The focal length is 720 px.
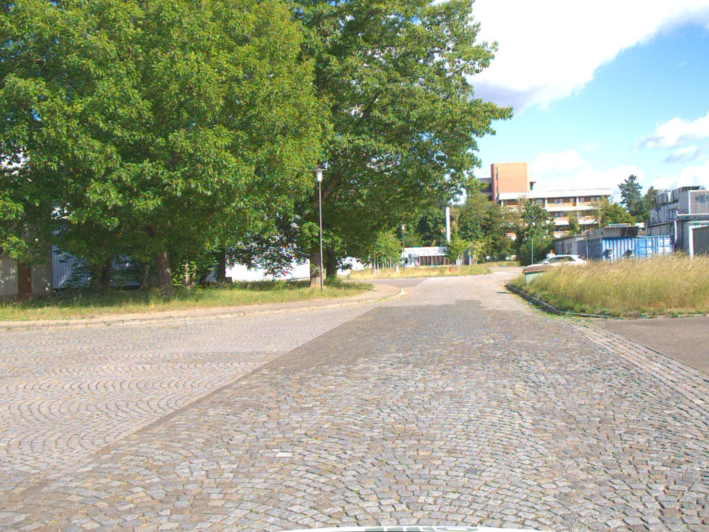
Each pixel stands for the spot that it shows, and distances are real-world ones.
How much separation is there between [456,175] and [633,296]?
17.2 metres

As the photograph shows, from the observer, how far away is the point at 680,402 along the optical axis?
7365 mm

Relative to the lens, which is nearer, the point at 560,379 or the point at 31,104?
the point at 560,379

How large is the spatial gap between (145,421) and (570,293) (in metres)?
16.5

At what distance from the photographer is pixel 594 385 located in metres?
8.45

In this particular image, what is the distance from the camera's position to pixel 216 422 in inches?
278

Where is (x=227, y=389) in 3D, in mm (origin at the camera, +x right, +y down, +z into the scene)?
(-1579, 1462, 8954)

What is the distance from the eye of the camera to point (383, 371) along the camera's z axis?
10.2 m

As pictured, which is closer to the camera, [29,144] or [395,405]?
[395,405]

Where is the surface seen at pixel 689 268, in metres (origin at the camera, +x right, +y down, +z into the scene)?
(9.04, 0.07, 18.96)

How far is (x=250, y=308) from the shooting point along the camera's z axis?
26.3 meters

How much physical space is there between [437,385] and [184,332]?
34.9 feet

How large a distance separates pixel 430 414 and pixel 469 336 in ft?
24.3

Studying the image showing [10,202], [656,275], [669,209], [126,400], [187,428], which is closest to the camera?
[187,428]

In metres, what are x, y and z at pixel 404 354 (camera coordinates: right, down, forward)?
(0.82, 1.40, 11.80)

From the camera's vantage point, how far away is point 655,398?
7.59 metres

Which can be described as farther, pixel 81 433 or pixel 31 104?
pixel 31 104

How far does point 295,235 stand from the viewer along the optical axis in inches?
1532

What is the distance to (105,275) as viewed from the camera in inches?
1244

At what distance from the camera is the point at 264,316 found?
22.8m

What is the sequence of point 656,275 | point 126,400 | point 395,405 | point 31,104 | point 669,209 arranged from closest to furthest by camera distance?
point 395,405 → point 126,400 → point 656,275 → point 31,104 → point 669,209

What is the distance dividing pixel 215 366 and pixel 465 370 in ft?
13.2

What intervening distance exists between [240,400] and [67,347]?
851 cm
